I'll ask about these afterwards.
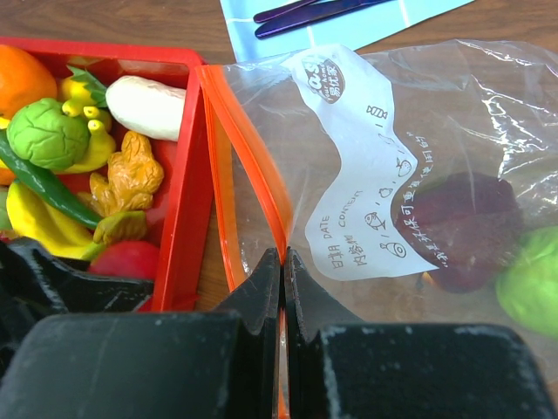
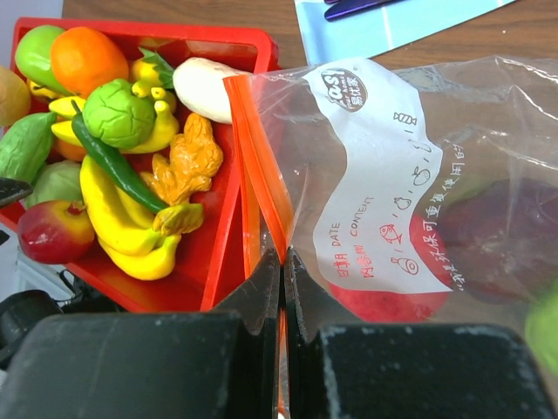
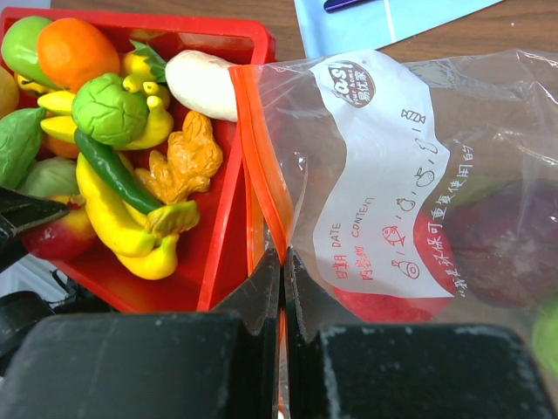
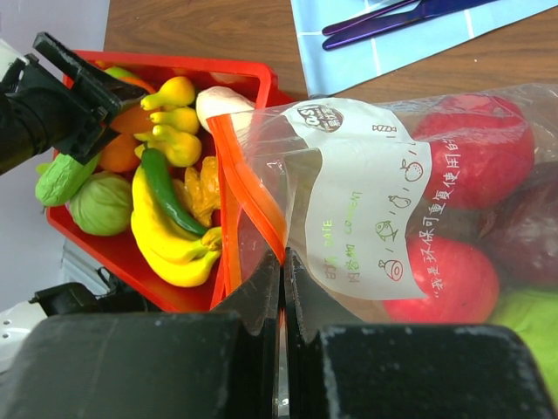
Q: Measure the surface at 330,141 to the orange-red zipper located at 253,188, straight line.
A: 7.3 cm
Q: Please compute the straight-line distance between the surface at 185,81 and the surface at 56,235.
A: 50.1 cm
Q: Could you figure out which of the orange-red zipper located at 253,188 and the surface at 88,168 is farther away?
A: The surface at 88,168
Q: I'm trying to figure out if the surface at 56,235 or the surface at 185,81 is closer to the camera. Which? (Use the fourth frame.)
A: The surface at 185,81
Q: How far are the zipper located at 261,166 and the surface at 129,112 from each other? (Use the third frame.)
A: 26.4 cm
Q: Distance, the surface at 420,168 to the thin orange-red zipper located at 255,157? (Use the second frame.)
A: 12.1 cm
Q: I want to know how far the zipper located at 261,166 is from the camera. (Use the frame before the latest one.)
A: 13.2 cm
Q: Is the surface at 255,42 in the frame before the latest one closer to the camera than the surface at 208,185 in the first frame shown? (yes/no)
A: Yes
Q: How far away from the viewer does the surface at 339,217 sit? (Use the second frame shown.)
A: 18.2 cm
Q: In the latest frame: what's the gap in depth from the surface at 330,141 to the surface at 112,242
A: 34.2 cm
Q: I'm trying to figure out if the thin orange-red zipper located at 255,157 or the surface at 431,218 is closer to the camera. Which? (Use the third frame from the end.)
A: The thin orange-red zipper located at 255,157
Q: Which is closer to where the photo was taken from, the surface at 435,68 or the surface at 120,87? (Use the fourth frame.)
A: The surface at 435,68
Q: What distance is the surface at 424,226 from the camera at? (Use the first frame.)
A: 27.2 cm
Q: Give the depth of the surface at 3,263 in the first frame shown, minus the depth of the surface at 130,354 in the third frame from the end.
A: 17.9 cm
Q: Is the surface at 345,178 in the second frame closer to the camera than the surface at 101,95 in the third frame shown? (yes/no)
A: Yes
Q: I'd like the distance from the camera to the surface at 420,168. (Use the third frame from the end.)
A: 21.0 cm
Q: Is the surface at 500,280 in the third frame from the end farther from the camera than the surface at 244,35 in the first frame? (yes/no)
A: No
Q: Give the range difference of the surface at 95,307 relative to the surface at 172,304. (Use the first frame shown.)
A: -6.1 cm
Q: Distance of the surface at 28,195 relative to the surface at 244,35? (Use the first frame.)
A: 29.0 cm
